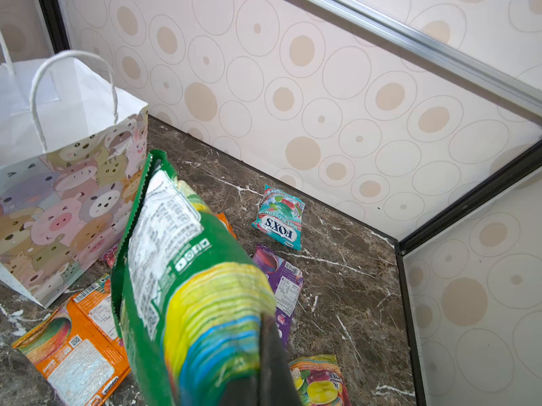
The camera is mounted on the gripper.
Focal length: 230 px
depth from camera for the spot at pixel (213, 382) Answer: About 6.8 centimeters.
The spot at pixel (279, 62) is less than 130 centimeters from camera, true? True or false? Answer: True
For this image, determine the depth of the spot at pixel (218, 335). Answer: Roughly 7.3 centimeters.
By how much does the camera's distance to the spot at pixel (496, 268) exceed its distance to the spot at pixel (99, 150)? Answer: The gap is 24.4 centimeters.
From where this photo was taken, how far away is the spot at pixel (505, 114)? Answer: Depth: 49.5 centimeters.
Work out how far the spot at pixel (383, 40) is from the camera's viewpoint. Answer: Its depth is about 46.9 centimeters.
